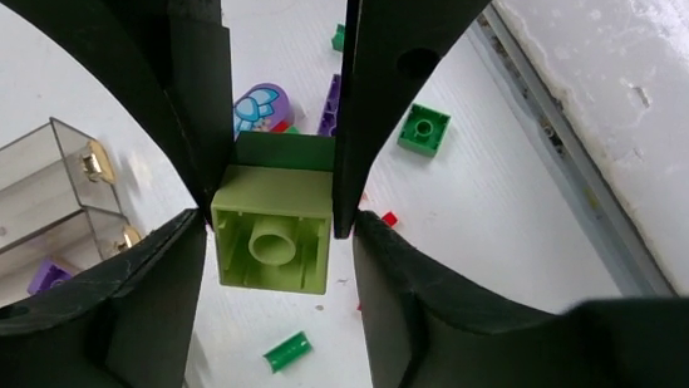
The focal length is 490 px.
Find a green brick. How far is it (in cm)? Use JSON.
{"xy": [426, 124], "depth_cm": 38.5}
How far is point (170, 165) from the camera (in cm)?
42.7
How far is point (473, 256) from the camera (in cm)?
37.5
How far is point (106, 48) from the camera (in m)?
0.088
